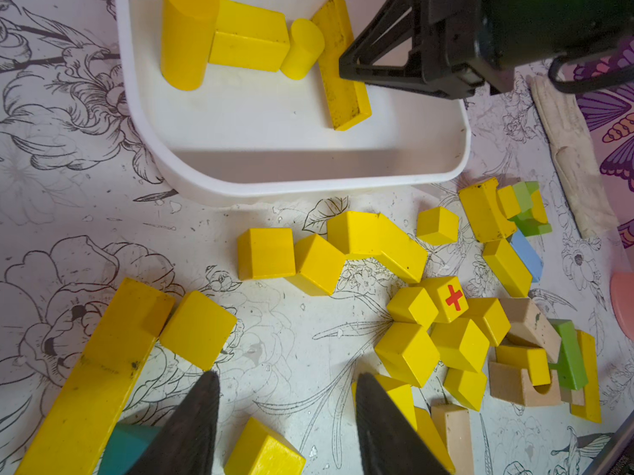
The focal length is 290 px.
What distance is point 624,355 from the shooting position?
452 millimetres

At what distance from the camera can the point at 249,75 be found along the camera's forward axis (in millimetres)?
222

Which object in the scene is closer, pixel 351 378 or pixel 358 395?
pixel 358 395

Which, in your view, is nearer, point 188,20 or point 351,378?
point 188,20

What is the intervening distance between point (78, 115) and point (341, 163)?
0.191 m

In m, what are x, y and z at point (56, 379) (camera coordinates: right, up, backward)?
(-0.134, -0.068, -0.138)

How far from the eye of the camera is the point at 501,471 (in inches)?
11.31

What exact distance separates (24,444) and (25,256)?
86 mm

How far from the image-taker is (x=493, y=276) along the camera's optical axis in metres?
0.336

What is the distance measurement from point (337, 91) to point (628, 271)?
581 millimetres

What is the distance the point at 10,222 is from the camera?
137 mm

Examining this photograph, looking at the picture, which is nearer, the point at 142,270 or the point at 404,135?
the point at 142,270

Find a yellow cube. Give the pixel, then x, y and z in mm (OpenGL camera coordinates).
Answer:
(264,457), at (-29, -111, -156)

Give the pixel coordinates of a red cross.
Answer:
(452,299)

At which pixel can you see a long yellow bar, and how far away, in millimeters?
[93,383], 134 millimeters

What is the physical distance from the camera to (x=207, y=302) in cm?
15.4

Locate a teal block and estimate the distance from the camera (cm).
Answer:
(125, 449), 13.9 cm

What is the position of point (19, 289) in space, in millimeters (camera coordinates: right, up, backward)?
(-154, -25, -135)

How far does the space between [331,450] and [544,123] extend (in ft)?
1.711

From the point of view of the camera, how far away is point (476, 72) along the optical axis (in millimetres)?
155

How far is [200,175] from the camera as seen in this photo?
4.99 inches
